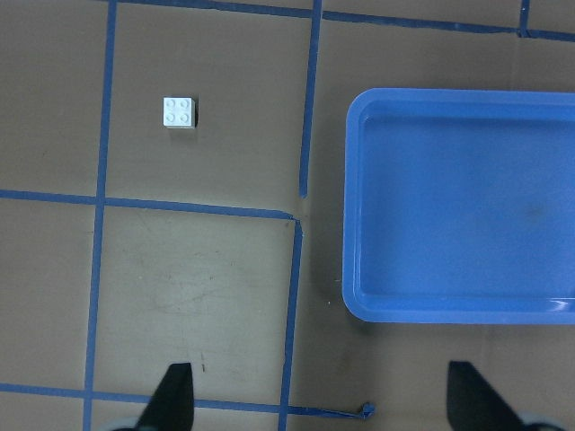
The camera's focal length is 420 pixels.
The Euclidean distance from the tray seen at (467, 206) to pixel (256, 239) measures 25.9 cm.
As the crow flies, pixel (229, 321) to pixel (154, 63) is 32.5 cm.
Seen from the camera, the tray seen at (467, 206) lies at a depth of 50.5 cm.
